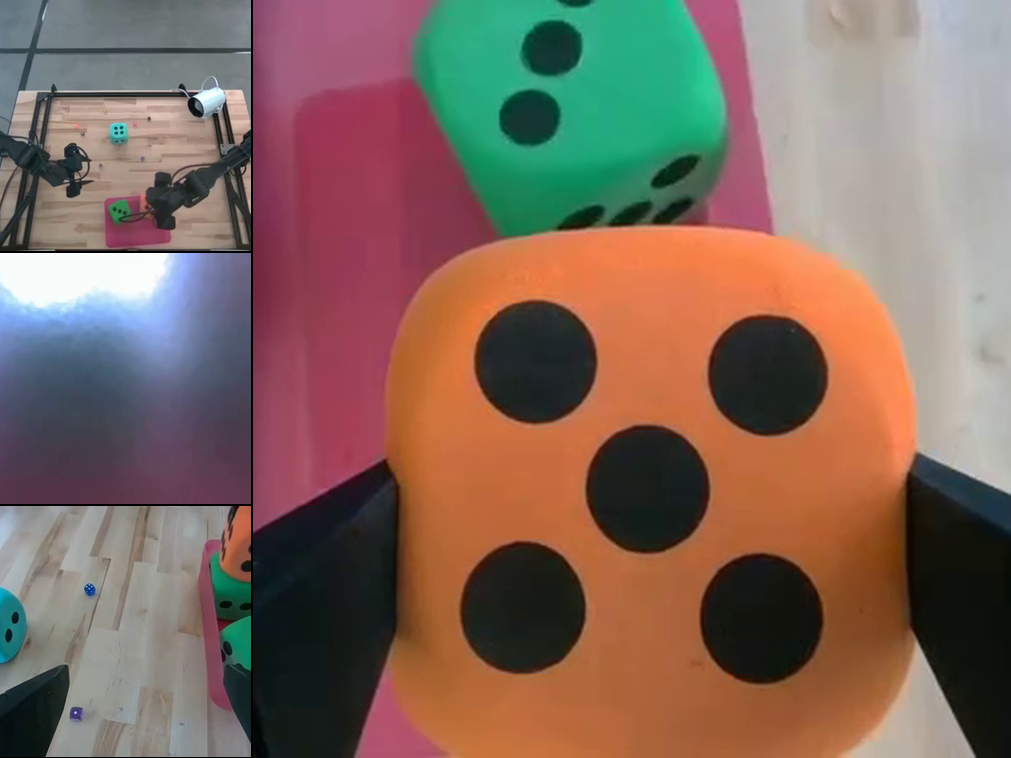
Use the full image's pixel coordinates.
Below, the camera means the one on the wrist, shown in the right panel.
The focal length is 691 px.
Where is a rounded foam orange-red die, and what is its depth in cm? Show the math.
Position in the image: (651, 550)
Edges: (401, 492), (902, 492)
Apparent size = 902 - 401 = 501 px
Actual size ≈ 7.0 cm
Distance from the camera = focal length * actual size / apparent size = 691 * 7.0 / 501 = 9.7 cm
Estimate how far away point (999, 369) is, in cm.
24.9
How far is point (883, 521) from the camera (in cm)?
9.4
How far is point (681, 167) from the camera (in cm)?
20.3
